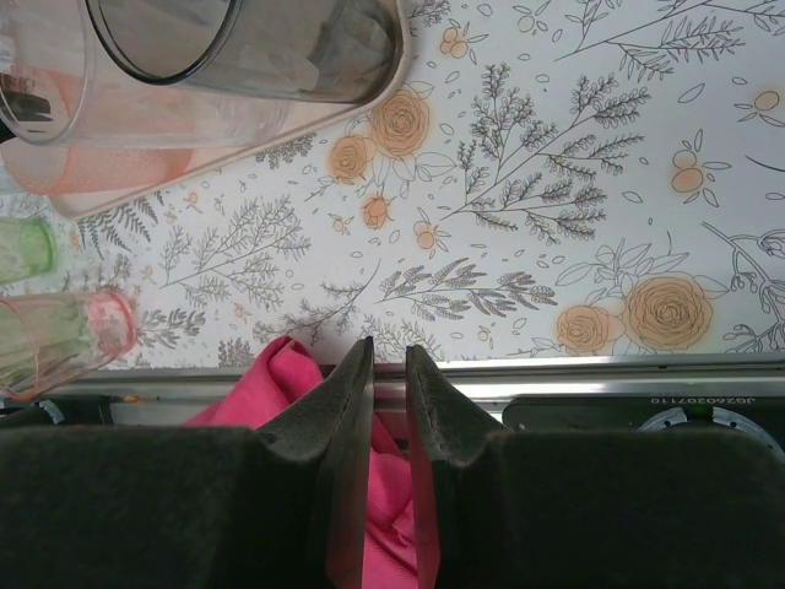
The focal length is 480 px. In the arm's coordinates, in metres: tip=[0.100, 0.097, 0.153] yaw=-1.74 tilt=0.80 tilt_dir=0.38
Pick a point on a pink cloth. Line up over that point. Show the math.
Pink cloth: pixel (285, 373)
Going straight down, the gripper lands at: (513, 279)
Offset right in the image ≈ -0.134 m
Offset up in the image ≈ -0.067 m
Image right, in the arm's axes = (cos(yaw), sin(yaw)) = (cos(-1.74), sin(-1.74)) = (-0.168, -0.986)
Image up, in the arm's axes = (-sin(yaw), cos(yaw)) = (0.986, -0.168)
Move = offset right · image right + offset up · image up = -0.134 · (-0.168, -0.986) + (-0.067) · (0.986, -0.168) = (-0.044, 0.143) m
Target = tip + move = (0.100, 0.097) + (-0.044, 0.143) = (0.056, 0.240) m
Length of the move = √((-0.044)² + 0.143²) = 0.150 m
Lined up already (within 0.02 m)? 0.150 ≥ 0.02, so no
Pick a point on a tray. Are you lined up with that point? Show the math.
Tray: pixel (307, 117)
Going straight down, the gripper lands at: (513, 279)
Offset right in the image ≈ -0.138 m
Offset up in the image ≈ 0.095 m
Image right, in the arm's axes = (cos(yaw), sin(yaw)) = (cos(-1.74), sin(-1.74)) = (-0.168, -0.986)
Image up, in the arm's axes = (-sin(yaw), cos(yaw)) = (0.986, -0.168)
Move = offset right · image right + offset up · image up = -0.138 · (-0.168, -0.986) + 0.095 · (0.986, -0.168) = (0.117, 0.120) m
Target = tip + move = (0.100, 0.097) + (0.117, 0.120) = (0.217, 0.217) m
Length of the move = √(0.117² + 0.120²) = 0.168 m
Lined up (within 0.02 m)? 0.168 ≥ 0.02, so no
